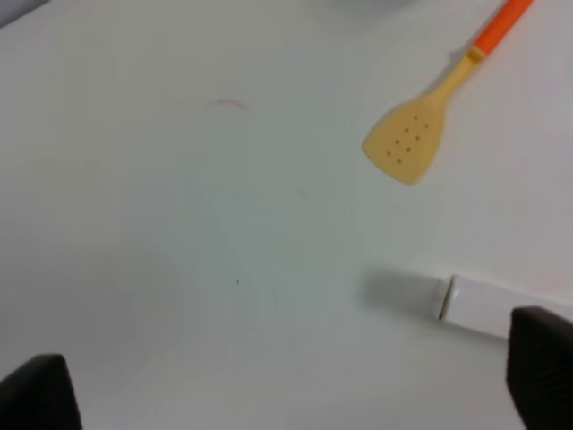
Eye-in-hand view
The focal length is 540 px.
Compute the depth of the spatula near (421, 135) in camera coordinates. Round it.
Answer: 40 cm.
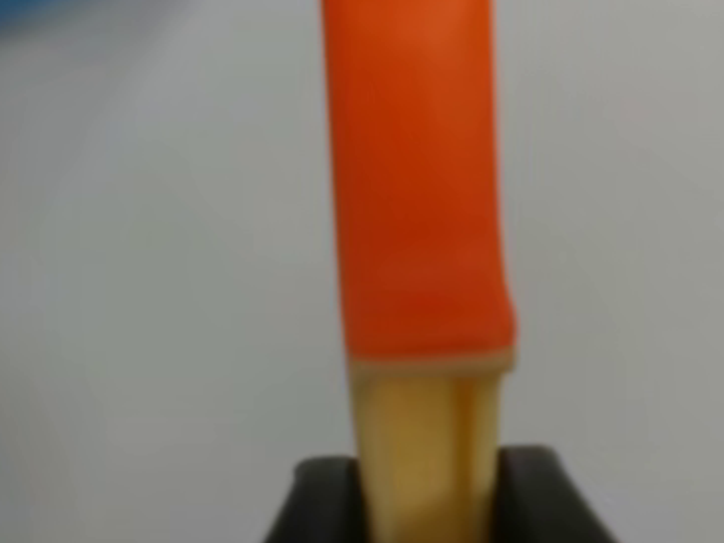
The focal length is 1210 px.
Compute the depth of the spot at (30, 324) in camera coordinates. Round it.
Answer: 27 cm.
